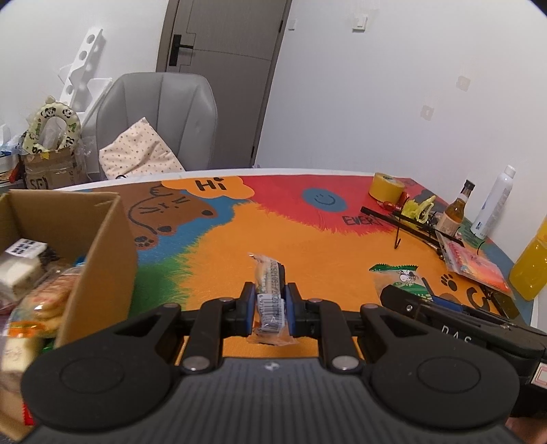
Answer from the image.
<question>Hey, which is nearer the camera, the spot at pixel [119, 290] or the spot at pixel [249, 346]?</question>
<answer>spot at pixel [119, 290]</answer>
<question>Can you tell me which is farther away, the spot at pixel [470, 280] or the spot at pixel [125, 276]?</question>
<answer>spot at pixel [470, 280]</answer>
<question>Need depth of the spot at pixel [334, 84] from the camera. (Unit: cm) Number only.</question>
<answer>119.3</answer>
